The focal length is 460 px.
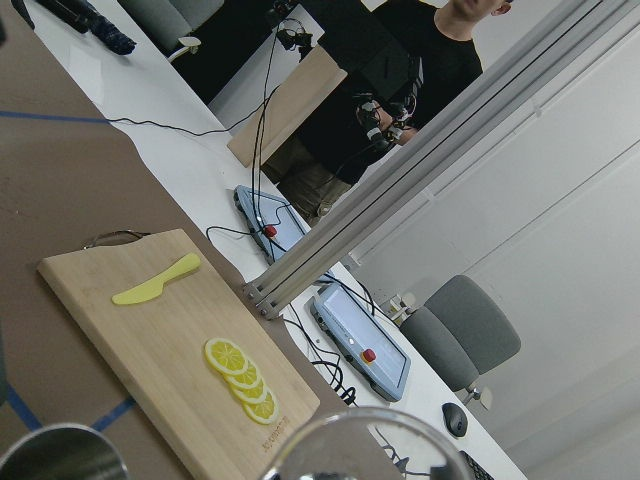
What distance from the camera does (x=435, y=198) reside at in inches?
98.93

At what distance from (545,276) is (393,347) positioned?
1.569 metres

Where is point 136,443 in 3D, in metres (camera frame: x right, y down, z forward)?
(-0.174, 0.193, 0.435)

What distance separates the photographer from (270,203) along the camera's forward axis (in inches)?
49.32

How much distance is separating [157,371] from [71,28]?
1.030m

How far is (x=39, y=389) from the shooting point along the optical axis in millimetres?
402

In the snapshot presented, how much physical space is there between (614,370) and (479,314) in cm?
91.0

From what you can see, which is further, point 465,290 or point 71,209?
point 465,290

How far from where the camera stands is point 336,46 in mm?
1237

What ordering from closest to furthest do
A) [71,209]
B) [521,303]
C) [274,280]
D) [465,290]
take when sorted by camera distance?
[71,209], [274,280], [465,290], [521,303]

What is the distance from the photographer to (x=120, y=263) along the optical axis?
54.9cm

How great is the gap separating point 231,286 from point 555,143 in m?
2.119

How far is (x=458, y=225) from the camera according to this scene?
2.507 meters

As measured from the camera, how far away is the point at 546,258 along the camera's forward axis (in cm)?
241.0

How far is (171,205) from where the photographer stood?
2.439ft

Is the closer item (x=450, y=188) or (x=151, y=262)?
(x=151, y=262)

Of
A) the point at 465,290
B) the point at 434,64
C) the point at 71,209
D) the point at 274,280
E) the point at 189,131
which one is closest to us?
the point at 71,209

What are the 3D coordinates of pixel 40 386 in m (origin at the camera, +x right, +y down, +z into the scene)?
(-0.246, 0.130, 0.404)

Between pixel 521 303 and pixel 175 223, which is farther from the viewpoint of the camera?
pixel 521 303

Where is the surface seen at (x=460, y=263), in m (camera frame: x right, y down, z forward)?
(0.767, 0.138, 2.546)

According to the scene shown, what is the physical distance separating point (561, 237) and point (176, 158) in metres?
2.032

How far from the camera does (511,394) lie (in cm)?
261.0

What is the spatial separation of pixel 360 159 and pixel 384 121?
0.223 metres
